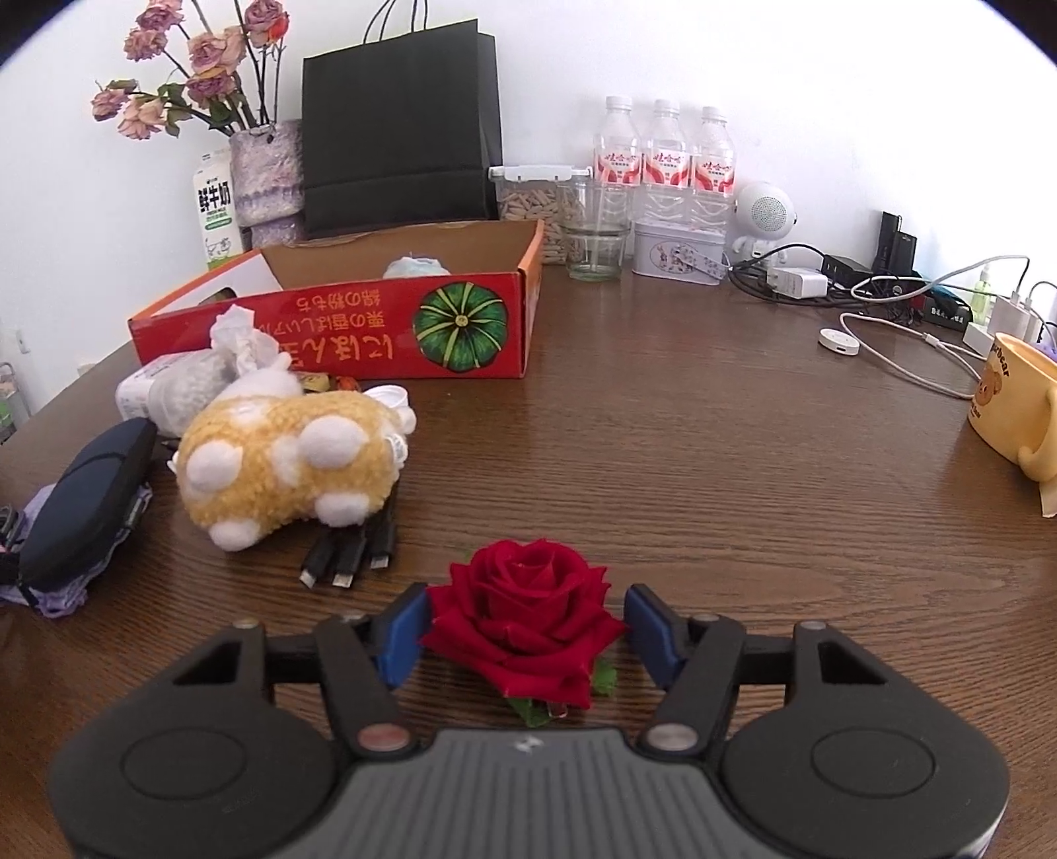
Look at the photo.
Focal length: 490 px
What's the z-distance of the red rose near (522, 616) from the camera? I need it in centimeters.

12.0 centimeters.

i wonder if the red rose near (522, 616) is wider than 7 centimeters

No.

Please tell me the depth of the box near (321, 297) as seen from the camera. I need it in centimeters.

27.7 centimeters.

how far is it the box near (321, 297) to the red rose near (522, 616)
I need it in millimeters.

253 millimeters.

